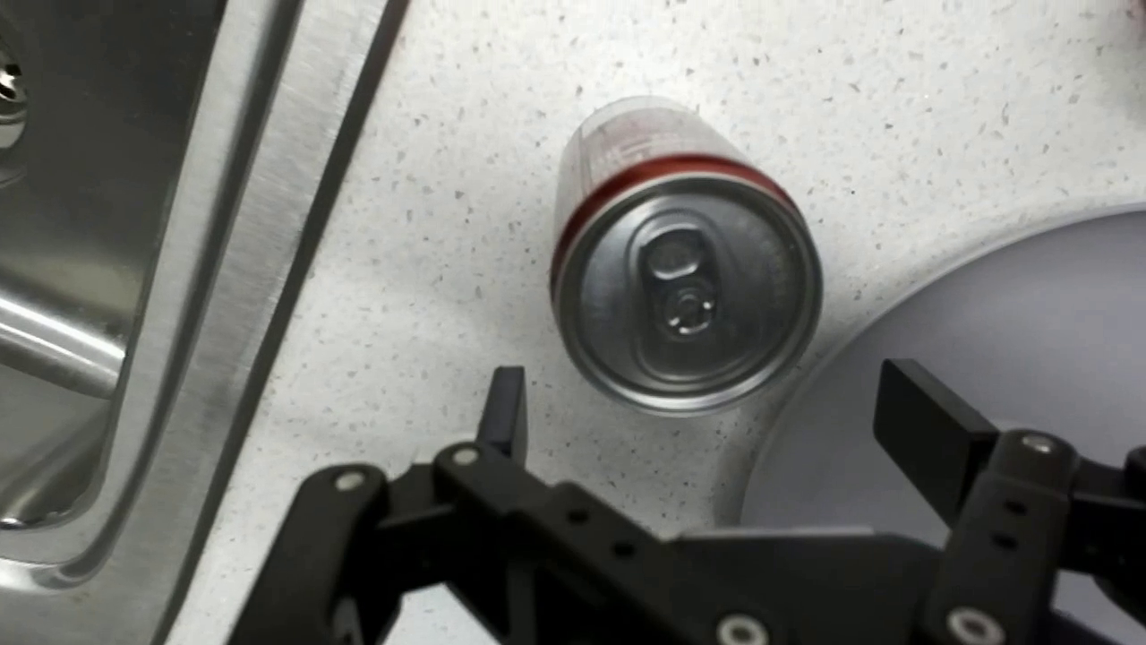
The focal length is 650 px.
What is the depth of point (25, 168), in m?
0.354
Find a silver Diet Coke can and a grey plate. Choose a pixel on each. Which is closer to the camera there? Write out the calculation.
Silver Diet Coke can: at (686, 280), depth: about 13.0 cm
Grey plate: at (1021, 328), depth: about 25.0 cm
Compare the depths: 13.0 < 25.0
Answer: silver Diet Coke can
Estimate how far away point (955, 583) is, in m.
0.074
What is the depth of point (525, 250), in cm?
23.7
